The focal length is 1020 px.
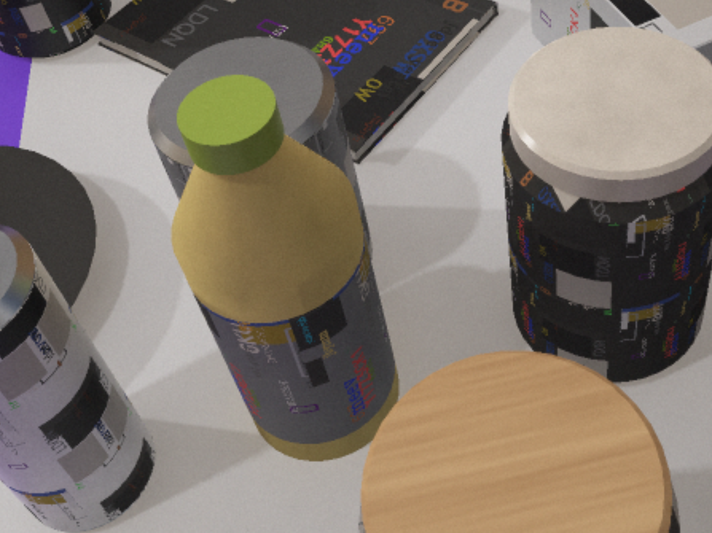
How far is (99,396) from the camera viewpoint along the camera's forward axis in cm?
37.6

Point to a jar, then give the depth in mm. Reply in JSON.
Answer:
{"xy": [614, 196], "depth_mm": 327}

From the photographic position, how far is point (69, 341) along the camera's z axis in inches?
13.90

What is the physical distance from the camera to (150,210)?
0.518m

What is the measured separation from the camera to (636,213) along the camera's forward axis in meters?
0.331

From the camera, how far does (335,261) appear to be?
0.334 meters

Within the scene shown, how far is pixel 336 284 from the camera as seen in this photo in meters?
0.342

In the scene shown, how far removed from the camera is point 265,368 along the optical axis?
0.366 metres

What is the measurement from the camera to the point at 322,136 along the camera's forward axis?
0.388 m
